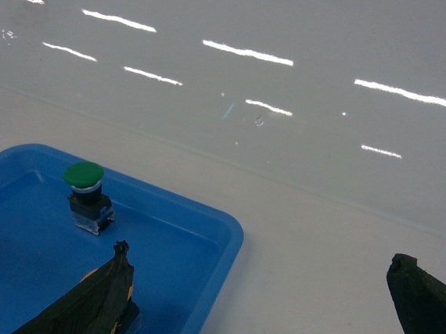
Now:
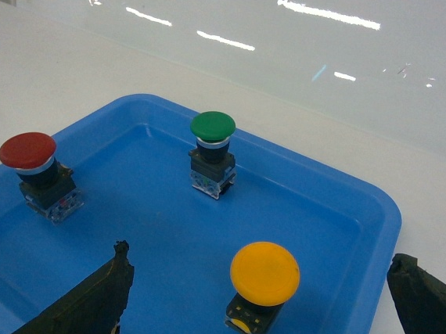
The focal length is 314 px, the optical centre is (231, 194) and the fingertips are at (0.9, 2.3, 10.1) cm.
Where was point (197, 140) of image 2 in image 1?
[71, 187]
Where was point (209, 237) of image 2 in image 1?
[87, 269]
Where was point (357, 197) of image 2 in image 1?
[214, 223]
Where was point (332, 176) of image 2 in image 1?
[193, 207]
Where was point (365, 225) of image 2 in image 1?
[220, 245]
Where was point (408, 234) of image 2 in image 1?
[258, 250]
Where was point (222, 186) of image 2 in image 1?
[101, 223]
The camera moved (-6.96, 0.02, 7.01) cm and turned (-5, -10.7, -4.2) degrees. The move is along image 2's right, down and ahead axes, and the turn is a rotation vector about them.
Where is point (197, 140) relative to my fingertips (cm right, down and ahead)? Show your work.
Same point in image 1: (71, 187)
Lens distortion: small
Without the rotation = (71, 187) rotated by (5, 10.7, 4.2) degrees = (140, 152)
Disparity in x = 140 − 197 = -57 px
Pixels from centre = 140 − 231 = -91 px
Depth = (focal length × move right − pixels from centre × move ahead) ÷ disparity = (314 × (-6.96) − (-91) × 7.01) ÷ (-57) = (-2185.44 − (-637.91)) ÷ (-57) = -1547.53 ÷ (-57) = 27.1 cm
Right of the camera = (x − centre x) × depth ÷ focal length = (197 − 231) × 27.1 ÷ 314 = -2.9 cm
Down from the camera = (y − centre y) × depth ÷ focal length = (140 − 194) × 27.1 ÷ 314 = -4.7 cm
From the fingertips = (right, down, depth) − fingertips = (-2.9, -4.7, 27.1) − (0.9, 2.3, 10.1) = (-3.8, -7.0, 17.0) cm
If I closed now, would that point be between the fingertips? no
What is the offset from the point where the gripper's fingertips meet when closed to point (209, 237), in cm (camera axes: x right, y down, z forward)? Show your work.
Same point in image 1: (87, 269)
Lens distortion: small
Without the rotation = (87, 269) rotated by (5, 10.7, 4.2) degrees = (151, 229)
Disparity in x = 151 − 209 = -58 px
Pixels from centre = 151 − 231 = -80 px
Depth = (focal length × move right − pixels from centre × move ahead) ÷ disparity = (314 × (-6.96) − (-80) × 7.01) ÷ (-58) = (-2185.44 − (-560.8)) ÷ (-58) = -1624.64 ÷ (-58) = 28.0 cm
Right of the camera = (x − centre x) × depth ÷ focal length = (209 − 231) × 28.0 ÷ 314 = -2.0 cm
Down from the camera = (y − centre y) × depth ÷ focal length = (237 − 194) × 28.0 ÷ 314 = 3.8 cm
From the fingertips = (right, down, depth) − fingertips = (-2.0, 3.8, 28.0) − (0.9, 2.3, 10.1) = (-2.9, 1.5, 17.9) cm
If I closed now, would that point be between the fingertips? no
